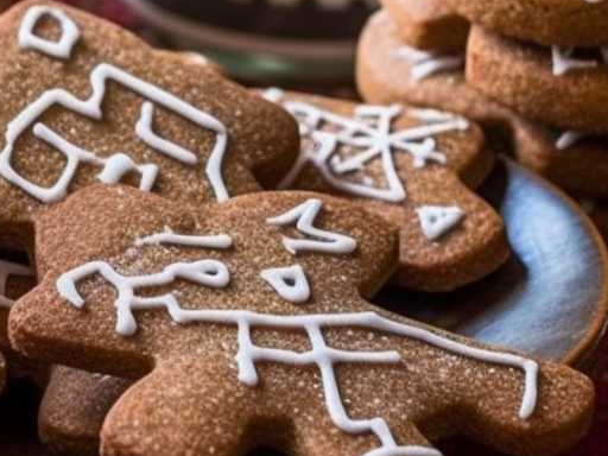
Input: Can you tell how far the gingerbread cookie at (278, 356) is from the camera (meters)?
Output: approximately 0.579 meters
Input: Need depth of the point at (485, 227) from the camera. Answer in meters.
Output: approximately 0.625 meters
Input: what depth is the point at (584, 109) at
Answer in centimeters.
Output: approximately 63.8 centimeters
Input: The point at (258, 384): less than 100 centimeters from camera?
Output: yes
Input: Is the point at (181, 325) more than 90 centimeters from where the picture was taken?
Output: no
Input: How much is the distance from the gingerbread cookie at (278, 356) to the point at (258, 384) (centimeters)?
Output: approximately 0.7 centimeters
